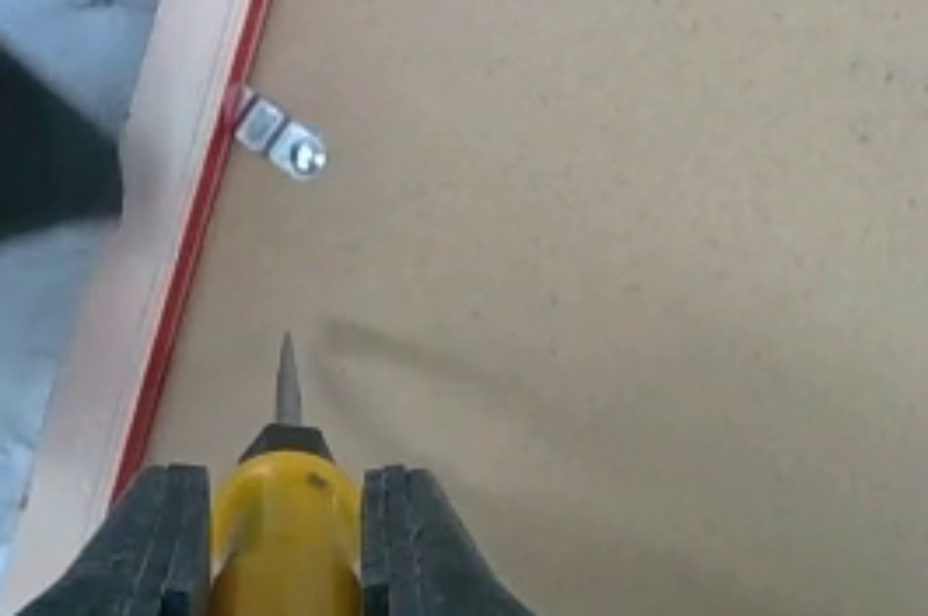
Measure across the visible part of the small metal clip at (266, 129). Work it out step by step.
Real span ~ 1.8 cm
Opposite edges: (235, 108), (325, 169)
Span in the image = sqrt((325 - 235)**2 + (169 - 108)**2) = 109 px
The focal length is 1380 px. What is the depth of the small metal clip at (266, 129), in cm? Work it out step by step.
Depth = focal length * real span / span in the image = 1380 * 1.8 / 109 = 22.8 cm
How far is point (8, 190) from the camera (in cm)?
19.6
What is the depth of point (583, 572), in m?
0.228
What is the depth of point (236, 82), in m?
0.228
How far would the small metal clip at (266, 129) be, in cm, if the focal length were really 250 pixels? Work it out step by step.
Depth = focal length * real span / span in the image = 250 * 1.8 / 109 = 4.1 cm
